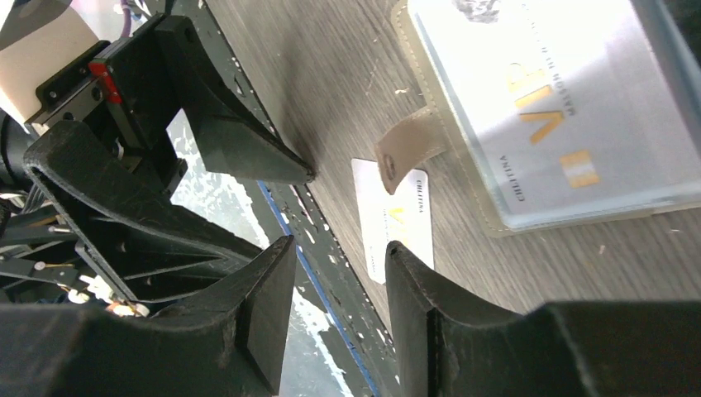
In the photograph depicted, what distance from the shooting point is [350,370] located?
31.7 centimetres

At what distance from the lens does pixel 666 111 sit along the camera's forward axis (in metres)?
0.089

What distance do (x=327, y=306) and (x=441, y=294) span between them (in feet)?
0.755

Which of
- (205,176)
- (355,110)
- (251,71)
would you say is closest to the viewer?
(355,110)

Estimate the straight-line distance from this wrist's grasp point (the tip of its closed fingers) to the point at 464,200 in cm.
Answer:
6.0

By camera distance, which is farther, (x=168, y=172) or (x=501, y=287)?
(x=168, y=172)

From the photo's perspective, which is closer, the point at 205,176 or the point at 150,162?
the point at 150,162

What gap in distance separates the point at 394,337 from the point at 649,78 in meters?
0.101

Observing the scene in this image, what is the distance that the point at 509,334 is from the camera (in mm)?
43

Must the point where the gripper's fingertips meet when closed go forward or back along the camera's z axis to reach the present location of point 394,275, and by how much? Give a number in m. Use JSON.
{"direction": "back", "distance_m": 0.034}

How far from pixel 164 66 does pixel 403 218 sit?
0.155 m

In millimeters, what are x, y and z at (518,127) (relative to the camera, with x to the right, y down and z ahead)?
(57, -25, 118)

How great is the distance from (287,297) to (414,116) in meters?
0.093

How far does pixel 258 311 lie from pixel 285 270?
37mm

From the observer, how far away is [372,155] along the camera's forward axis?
0.635 ft

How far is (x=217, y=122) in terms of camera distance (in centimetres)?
21.5

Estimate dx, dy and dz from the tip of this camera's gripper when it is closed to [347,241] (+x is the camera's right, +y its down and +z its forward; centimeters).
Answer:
(0.4, 0.9, 9.7)

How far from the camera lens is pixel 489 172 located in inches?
5.24

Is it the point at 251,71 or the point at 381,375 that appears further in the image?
the point at 381,375

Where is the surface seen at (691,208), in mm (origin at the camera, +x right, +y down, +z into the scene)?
(99, 2, 102)

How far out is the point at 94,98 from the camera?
16.1 centimetres

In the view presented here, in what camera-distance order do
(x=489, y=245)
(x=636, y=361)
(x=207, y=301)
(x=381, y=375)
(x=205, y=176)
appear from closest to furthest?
1. (x=636, y=361)
2. (x=207, y=301)
3. (x=489, y=245)
4. (x=381, y=375)
5. (x=205, y=176)

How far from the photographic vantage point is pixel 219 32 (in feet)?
0.872

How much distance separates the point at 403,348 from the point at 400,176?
0.070 metres

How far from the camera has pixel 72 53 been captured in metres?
0.153

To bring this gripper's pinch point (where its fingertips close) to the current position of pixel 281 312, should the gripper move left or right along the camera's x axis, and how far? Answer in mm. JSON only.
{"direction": "left", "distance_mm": 18}

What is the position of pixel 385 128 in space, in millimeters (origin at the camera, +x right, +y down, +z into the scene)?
(20, -37, 179)
